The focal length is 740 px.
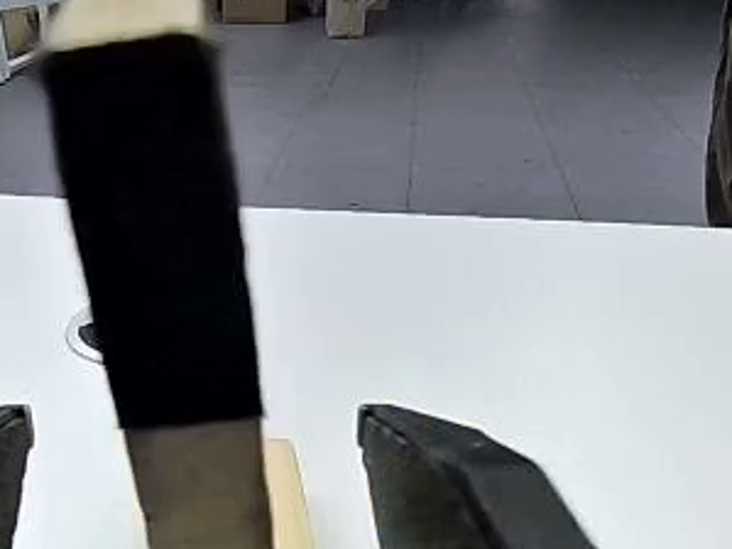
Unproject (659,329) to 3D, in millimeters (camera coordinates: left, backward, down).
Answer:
(-108, -312, 23)

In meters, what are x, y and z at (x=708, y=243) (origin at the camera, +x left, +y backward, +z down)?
(-0.149, -0.382, -0.011)

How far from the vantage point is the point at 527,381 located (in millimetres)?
275

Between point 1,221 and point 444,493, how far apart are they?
1.211 feet

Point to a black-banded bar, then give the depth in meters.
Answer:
[150,241], 0.056 meters

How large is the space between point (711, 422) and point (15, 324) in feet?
0.832

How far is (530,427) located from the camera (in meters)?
0.251

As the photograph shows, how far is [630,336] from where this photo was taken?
0.307 m

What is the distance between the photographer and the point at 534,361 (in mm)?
287

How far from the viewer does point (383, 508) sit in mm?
94

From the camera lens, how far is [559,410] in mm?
261

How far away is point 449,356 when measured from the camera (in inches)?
11.29

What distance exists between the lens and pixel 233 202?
59mm
